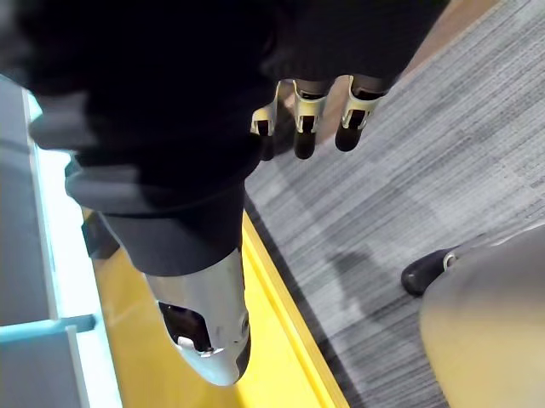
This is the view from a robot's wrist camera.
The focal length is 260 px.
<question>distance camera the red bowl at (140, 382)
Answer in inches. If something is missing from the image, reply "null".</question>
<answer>null</answer>
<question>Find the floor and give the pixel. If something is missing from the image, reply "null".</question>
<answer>(425, 170)</answer>
